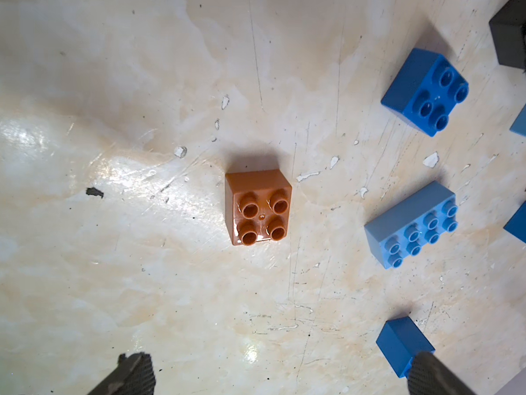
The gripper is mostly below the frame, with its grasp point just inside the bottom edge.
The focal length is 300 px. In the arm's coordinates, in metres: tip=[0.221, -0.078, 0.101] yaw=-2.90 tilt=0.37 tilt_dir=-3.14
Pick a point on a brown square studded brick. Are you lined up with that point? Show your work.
Brown square studded brick: pixel (257, 204)
Where the gripper would land: (222, 220)
Error right in the image ≈ 0.015 m
Error up in the image ≈ 0.017 m
Image right, in the arm's axes = (cos(yaw), sin(yaw)) = (cos(-2.90), sin(-2.90)) = (-0.971, -0.239)
Image up, in the arm's axes = (-sin(yaw), cos(yaw)) = (0.239, -0.971)
Move = error right · image right + error up · image up = 0.015 · (-0.971, -0.239) + 0.017 · (0.239, -0.971) = (-0.011, -0.020) m
Goal = tip + move = (0.221, -0.078) + (-0.011, -0.020) = (0.210, -0.098) m
Distance to move = √((-0.011)² + (-0.020)²) = 0.023 m
Lined up (within 0.02 m)? 0.023 ≥ 0.02, so no
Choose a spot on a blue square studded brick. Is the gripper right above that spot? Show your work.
Blue square studded brick: pixel (428, 88)
Where the gripper would land: (222, 220)
Error right in the image ≈ 0.109 m
Error up in the image ≈ 0.060 m
Image right, in the arm's axes = (cos(yaw), sin(yaw)) = (cos(-2.90), sin(-2.90)) = (-0.971, -0.239)
Image up, in the arm's axes = (-sin(yaw), cos(yaw)) = (0.239, -0.971)
Move = error right · image right + error up · image up = 0.109 · (-0.971, -0.239) + 0.060 · (0.239, -0.971) = (-0.091, -0.084) m
Goal = tip + move = (0.221, -0.078) + (-0.091, -0.084) = (0.130, -0.162) m
Distance to move = √((-0.091)² + (-0.084)²) = 0.124 m
Lined up (within 0.02 m)? 0.124 ≥ 0.02, so no
